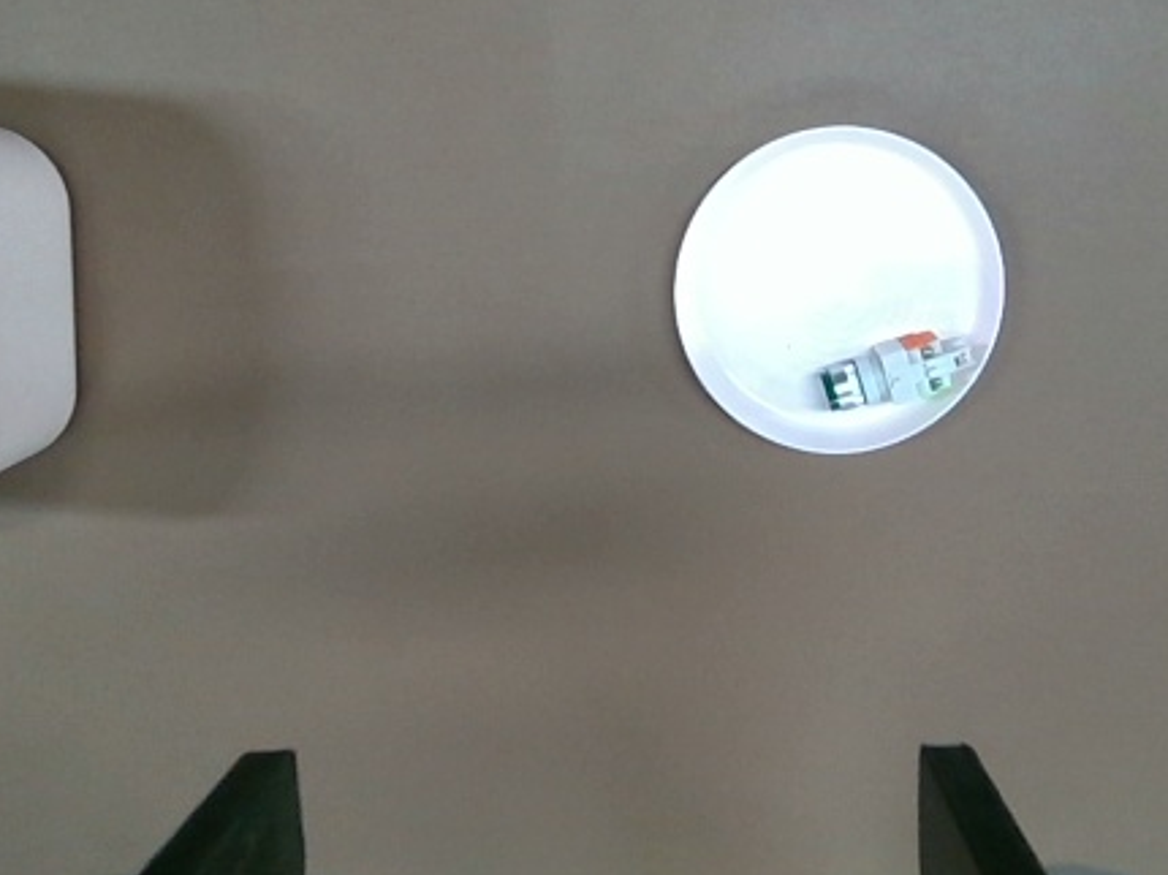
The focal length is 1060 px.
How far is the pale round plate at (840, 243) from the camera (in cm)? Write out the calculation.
Physical size ≈ 18.1 cm
Edges: (766, 435), (911, 146)
Apparent size = √((911 - 766)² + (435 - 146)²) = 323 px
Depth = focal length × physical size / apparent size = 1060 × 18.1 / 323 = 59.4 cm
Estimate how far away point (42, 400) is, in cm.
58.9
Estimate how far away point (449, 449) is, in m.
0.635
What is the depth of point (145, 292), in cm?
62.7
